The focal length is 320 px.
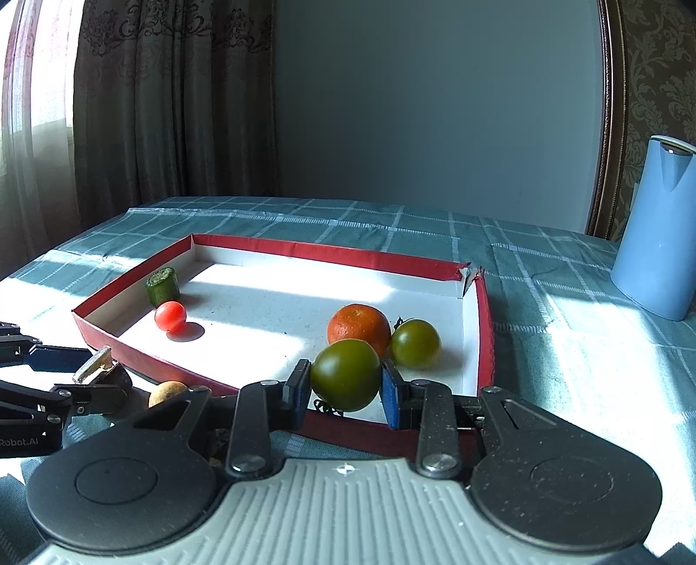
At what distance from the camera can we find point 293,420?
0.310 ft

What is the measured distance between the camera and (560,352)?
0.23 metres

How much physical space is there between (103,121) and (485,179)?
4.084 feet

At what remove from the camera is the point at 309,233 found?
467 mm

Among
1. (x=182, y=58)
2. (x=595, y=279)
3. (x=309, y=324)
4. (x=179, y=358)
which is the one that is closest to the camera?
(x=179, y=358)

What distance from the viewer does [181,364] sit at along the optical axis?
0.714ft

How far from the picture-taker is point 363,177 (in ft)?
3.91

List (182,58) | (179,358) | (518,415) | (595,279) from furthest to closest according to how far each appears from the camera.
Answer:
(182,58)
(595,279)
(179,358)
(518,415)

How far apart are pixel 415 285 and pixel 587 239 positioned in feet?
1.60

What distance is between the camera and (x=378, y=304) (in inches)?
11.55

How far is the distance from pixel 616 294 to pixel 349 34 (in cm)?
120.2

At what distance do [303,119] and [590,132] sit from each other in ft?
3.52

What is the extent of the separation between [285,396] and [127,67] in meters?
1.09

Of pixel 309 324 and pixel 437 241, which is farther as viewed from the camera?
pixel 437 241

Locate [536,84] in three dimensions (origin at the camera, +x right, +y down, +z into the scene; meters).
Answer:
(0.600, -0.640, 0.732)

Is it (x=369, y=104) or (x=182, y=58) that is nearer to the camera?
(x=182, y=58)

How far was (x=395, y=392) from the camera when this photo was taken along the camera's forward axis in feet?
0.34

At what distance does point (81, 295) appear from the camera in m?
0.30

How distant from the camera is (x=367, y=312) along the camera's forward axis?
226 mm

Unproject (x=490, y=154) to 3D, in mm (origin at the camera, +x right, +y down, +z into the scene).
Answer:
(477, -439, 922)

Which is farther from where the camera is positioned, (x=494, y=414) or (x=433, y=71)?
(x=433, y=71)

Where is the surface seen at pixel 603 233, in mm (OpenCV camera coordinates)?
(767, -165, 724)

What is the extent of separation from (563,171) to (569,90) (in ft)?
0.90
